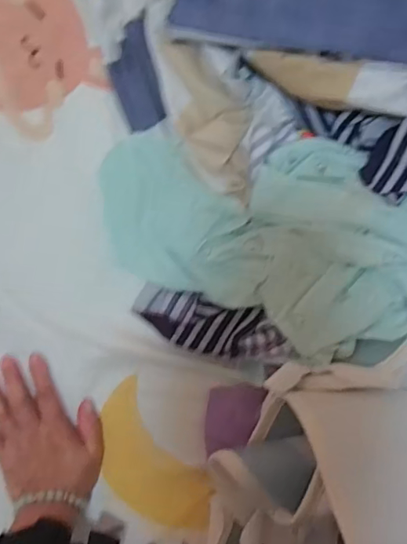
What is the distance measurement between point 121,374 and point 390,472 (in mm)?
261

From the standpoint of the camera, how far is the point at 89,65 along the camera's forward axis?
1.626ft

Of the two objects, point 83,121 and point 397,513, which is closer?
point 397,513

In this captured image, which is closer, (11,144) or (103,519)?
(11,144)

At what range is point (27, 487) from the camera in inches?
20.61

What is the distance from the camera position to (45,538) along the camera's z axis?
47.9cm

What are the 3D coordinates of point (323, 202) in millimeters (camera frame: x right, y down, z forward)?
(110, -64, 477)

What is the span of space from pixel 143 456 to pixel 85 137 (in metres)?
0.318

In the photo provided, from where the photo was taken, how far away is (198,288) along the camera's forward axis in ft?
1.642

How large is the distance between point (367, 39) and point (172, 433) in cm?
39.8

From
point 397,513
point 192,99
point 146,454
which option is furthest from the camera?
point 146,454

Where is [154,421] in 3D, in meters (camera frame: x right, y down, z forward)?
(-0.048, 0.146, 0.526)

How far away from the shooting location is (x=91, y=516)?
1.786ft

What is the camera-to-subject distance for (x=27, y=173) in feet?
1.639

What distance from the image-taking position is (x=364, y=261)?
0.467m

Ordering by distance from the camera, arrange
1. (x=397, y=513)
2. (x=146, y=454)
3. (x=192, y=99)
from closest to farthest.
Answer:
(x=397, y=513) < (x=192, y=99) < (x=146, y=454)

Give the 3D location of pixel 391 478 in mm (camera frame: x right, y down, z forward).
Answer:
(153, 167, 433)

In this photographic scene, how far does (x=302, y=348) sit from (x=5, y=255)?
295mm

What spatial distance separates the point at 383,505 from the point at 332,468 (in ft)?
0.156

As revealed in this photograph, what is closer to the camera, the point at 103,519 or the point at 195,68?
the point at 195,68

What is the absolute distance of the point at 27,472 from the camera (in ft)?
1.713

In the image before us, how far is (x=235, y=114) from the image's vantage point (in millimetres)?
482

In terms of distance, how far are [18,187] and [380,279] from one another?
346 mm
